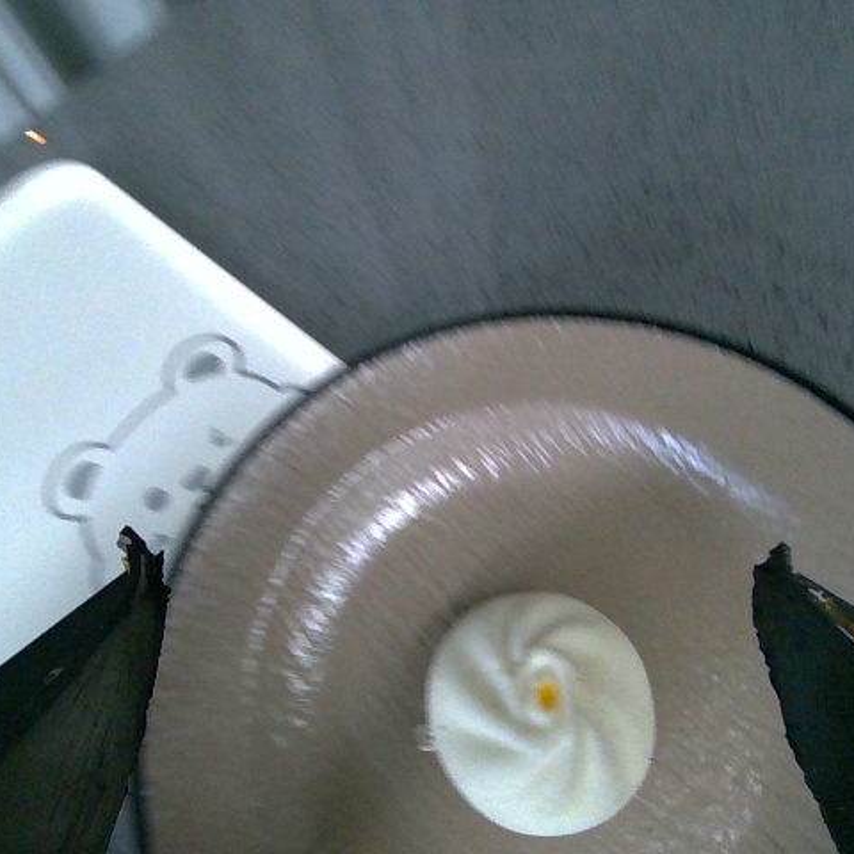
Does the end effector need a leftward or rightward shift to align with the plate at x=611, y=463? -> right
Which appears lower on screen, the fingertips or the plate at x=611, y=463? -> the fingertips
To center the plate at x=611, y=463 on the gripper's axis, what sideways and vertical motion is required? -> right: 55 mm, down: 39 mm
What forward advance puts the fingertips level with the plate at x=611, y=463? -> 95 mm
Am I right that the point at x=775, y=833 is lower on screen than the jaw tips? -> yes
